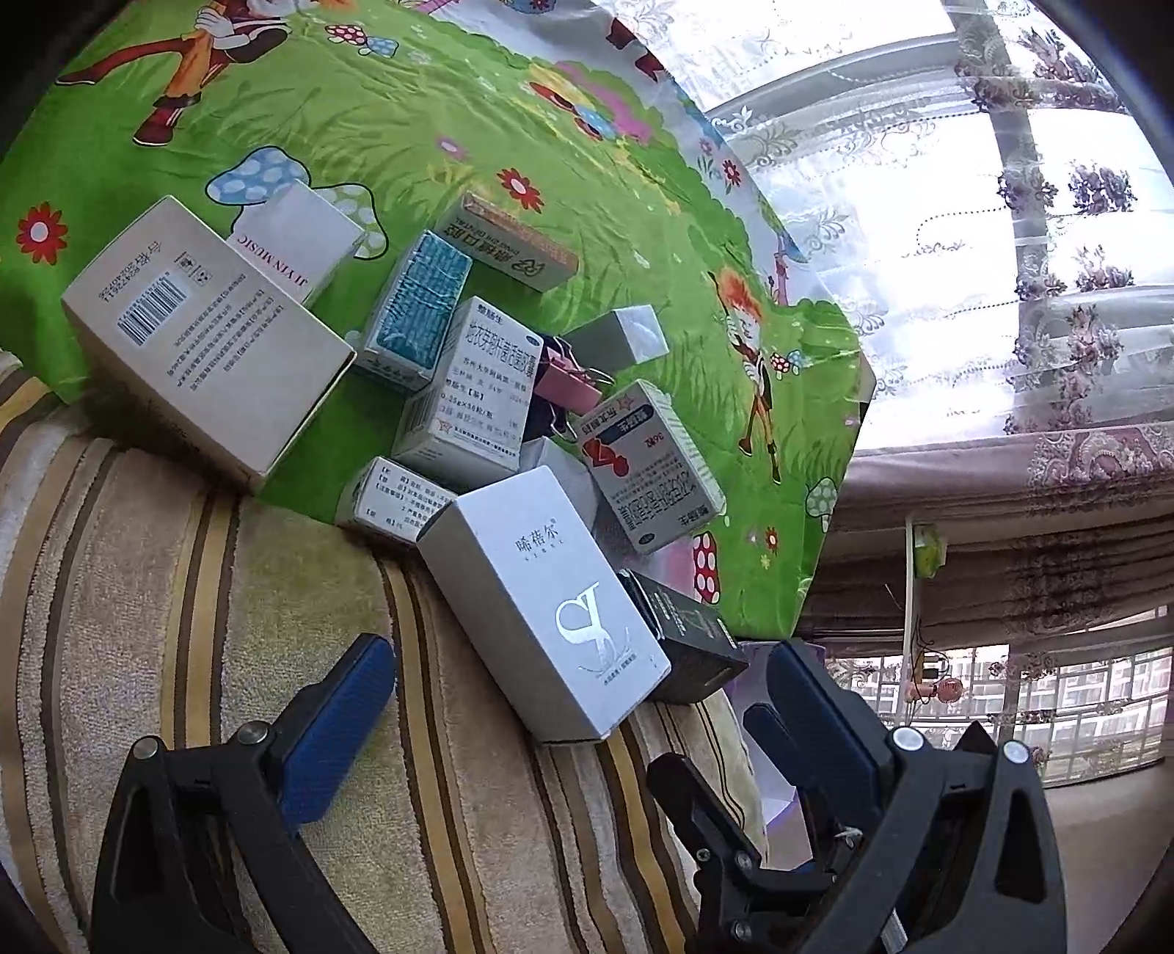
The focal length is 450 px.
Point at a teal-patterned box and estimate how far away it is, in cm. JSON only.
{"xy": [419, 309], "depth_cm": 16.2}
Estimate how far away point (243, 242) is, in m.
0.099
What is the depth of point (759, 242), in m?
0.544
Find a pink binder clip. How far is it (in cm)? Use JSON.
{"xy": [566, 382], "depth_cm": 19.4}
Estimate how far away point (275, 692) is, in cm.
8.7
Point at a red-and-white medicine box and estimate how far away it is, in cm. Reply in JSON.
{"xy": [654, 463], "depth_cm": 18.8}
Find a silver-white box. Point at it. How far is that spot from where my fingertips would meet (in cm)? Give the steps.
Where the fingertips would meet: at (577, 625), depth ≈ 13.1 cm
Silver-white box: at (544, 602), depth ≈ 12.9 cm
Ahead = object depth − fingertip depth = 12.9 − 13.1 = -0.2 cm
Right of the fingertips ≈ -1.0 cm
Down from the fingertips ≈ -0.7 cm
Total distance = √(ahead² + right² + down²) = √((-0.2)² + (-1.0)² + (-0.7)²) = 1.2 cm
